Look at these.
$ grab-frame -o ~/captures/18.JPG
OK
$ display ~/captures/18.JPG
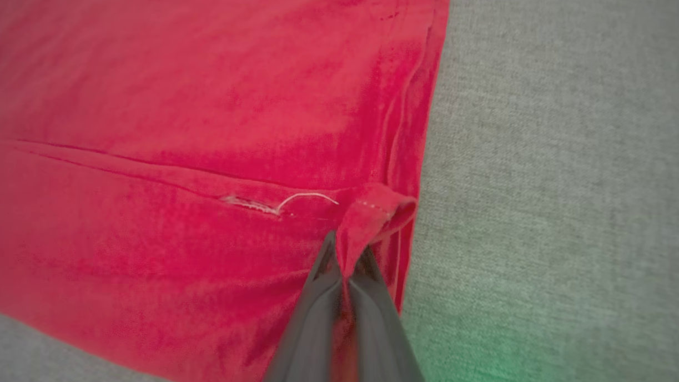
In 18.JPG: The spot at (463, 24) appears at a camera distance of 12.4 cm.
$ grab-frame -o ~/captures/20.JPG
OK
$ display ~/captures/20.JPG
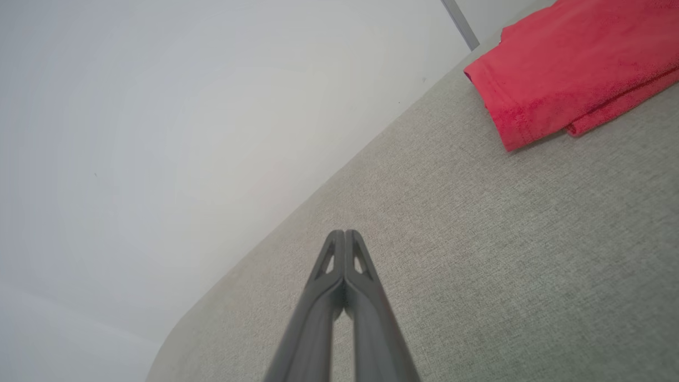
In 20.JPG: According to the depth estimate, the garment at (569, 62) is 18.6 cm from the camera.
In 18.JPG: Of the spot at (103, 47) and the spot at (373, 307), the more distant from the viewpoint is the spot at (103, 47).
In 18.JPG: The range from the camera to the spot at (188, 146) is 10.9 cm.
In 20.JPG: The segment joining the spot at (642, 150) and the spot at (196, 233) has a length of 77.6 cm.
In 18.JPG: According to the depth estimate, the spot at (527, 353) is 8.2 cm from the camera.
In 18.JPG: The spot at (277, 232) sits 9.5 cm from the camera.
